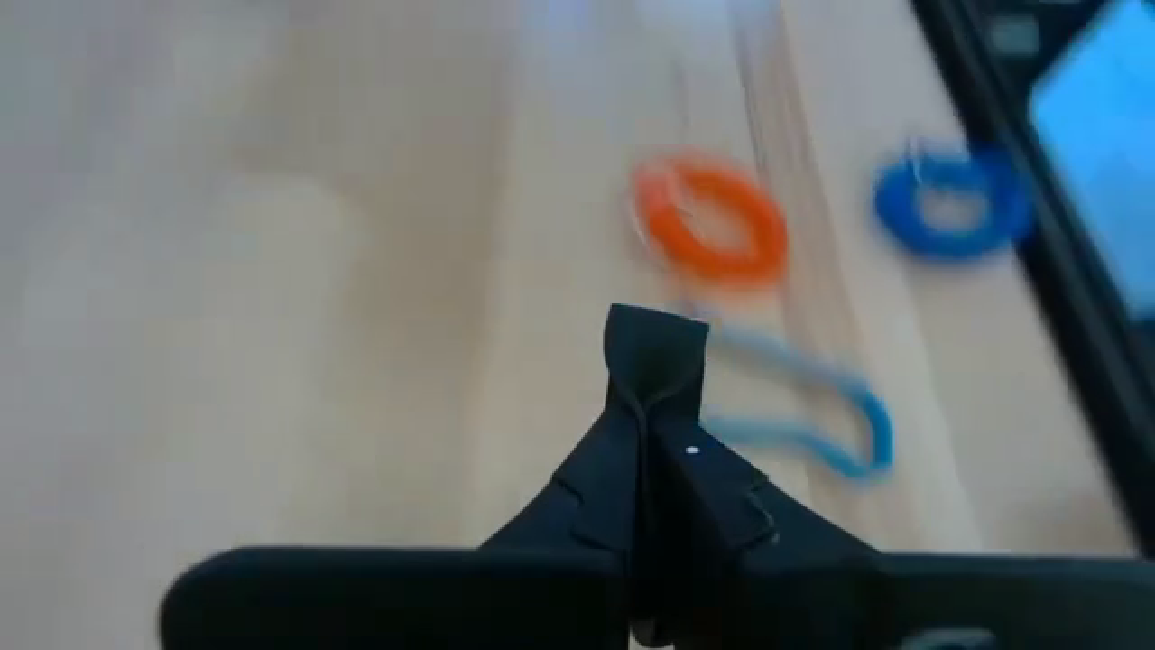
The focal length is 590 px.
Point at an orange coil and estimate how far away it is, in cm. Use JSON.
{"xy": [683, 174], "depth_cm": 21.8}
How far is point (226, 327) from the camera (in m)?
0.175
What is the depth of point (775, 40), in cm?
26.5
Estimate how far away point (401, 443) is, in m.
0.162
